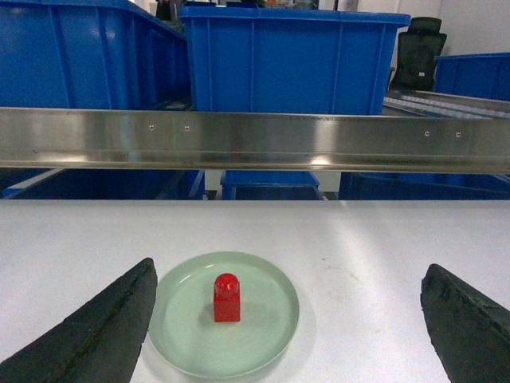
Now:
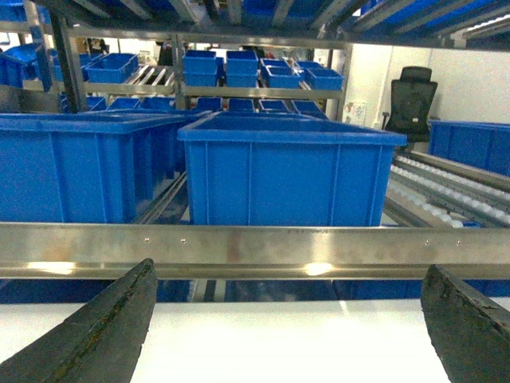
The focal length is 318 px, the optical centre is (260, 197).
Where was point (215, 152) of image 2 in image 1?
[217, 33]
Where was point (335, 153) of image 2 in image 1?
[338, 34]
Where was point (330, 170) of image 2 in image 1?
[332, 53]
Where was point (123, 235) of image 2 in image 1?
[128, 122]
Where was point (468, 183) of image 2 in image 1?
[472, 110]
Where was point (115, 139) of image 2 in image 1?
[117, 16]
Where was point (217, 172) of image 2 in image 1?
[219, 55]
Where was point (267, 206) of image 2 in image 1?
[269, 92]
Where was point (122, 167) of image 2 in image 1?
[124, 50]
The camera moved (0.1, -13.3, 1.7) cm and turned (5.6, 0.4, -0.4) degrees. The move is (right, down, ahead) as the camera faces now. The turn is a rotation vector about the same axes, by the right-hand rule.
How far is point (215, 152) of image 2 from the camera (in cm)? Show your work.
In image 1: (217, 33)
Lens distortion: small
Without the rotation = (217, 33) rotated by (-5.6, -0.4, 0.4) degrees = (218, 70)
Shift in y = 70 − 152 = -82 px
Pixels from centre = 70 − 197 = -127 px
Depth = (focal length × move down − pixels from centre × move ahead) / shift = (318 × (-13.3) − (-127) × 1.7) / (-82) = (-4229.4 − (-215.9)) / (-82) = -4013.5 / (-82) = 48.9 cm
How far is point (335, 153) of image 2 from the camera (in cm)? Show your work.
In image 1: (338, 34)
Lens distortion: small
Without the rotation = (338, 34) rotated by (-5.6, -0.4, 0.4) degrees = (333, 72)
Shift in y = 72 − 153 = -81 px
Pixels from centre = 72 − 197 = -125 px
Depth = (focal length × move down − pixels from centre × move ahead) / shift = (318 × (-13.3) − (-125) × 1.7) / (-81) = (-4229.4 − (-212.5)) / (-81) = -4016.9 / (-81) = 49.6 cm
